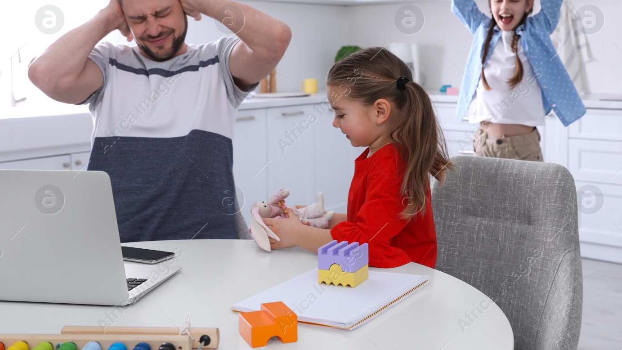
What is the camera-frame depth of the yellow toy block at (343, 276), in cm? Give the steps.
Edge pixels: (318, 275), (368, 276)
Physical span parallel to the image plane ≈ 8.2 cm
Apparent span = √((368 − 318)² + (276 − 275)²) = 50 px
Focal length ≈ 630 px
Depth = focal length × physical span ÷ apparent span = 630 × 8.2 ÷ 50 = 103.3 cm
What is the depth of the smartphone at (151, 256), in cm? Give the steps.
Edge pixels: (121, 250), (173, 257)
Physical span parallel to the image plane ≈ 9.9 cm
Apparent span = √((173 − 121)² + (257 − 250)²) = 52 px
Depth = focal length × physical span ÷ apparent span = 630 × 9.9 ÷ 52 = 119.9 cm
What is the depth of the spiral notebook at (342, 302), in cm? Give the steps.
Edge pixels: (232, 308), (427, 277)
Physical span parallel to the image plane ≈ 30.4 cm
Apparent span = √((427 − 232)² + (308 − 277)²) = 197 px
Depth = focal length × physical span ÷ apparent span = 630 × 30.4 ÷ 197 = 97.2 cm
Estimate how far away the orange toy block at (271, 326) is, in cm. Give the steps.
Edge pixels: (238, 324), (297, 324)
Physical span parallel to the image plane ≈ 7.8 cm
Apparent span = 297 − 238 = 59 px
Depth = focal length × physical span ÷ apparent span = 630 × 7.8 ÷ 59 = 83.3 cm
